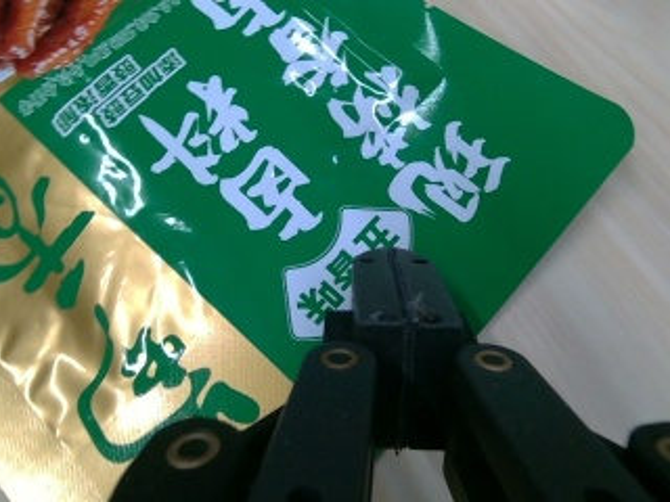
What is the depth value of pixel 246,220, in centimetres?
12.4 centimetres or so.
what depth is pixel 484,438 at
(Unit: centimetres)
The depth is 5.9 centimetres.
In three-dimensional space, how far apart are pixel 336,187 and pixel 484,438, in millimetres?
I'd say 80 millimetres.
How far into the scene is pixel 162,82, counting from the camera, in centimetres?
It's about 13.6 centimetres away.
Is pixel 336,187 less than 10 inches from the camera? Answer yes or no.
Yes.
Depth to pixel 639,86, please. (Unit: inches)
Estimated at 5.0 inches.
